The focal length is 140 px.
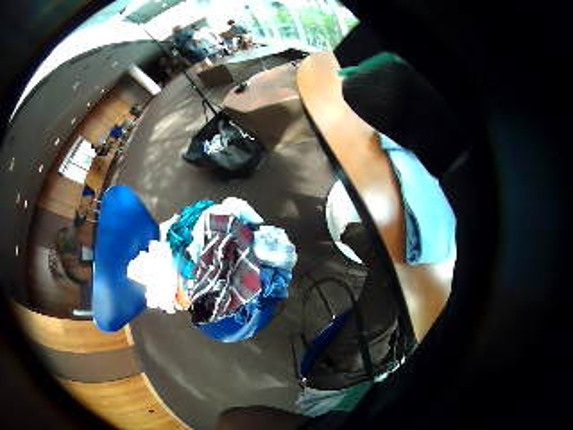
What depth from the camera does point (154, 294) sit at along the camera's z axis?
0.350 meters

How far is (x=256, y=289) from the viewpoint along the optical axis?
0.320 m

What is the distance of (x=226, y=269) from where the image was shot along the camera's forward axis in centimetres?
34.1

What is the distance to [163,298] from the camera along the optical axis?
0.357 metres

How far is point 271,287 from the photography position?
13.33 inches
